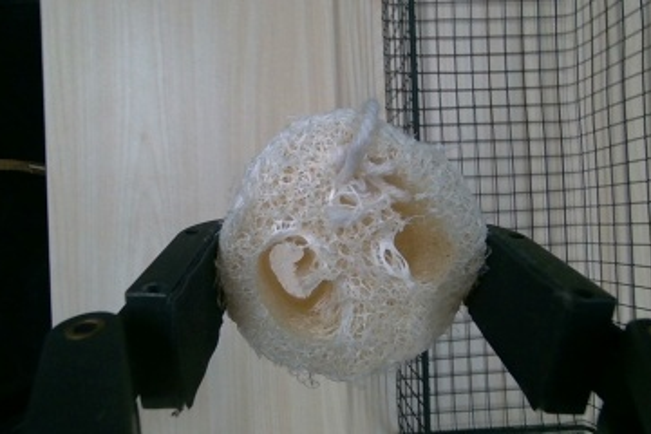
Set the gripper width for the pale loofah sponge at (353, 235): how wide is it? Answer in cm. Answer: Approx. 4.8 cm
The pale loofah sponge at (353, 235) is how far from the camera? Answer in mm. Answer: Approx. 71 mm
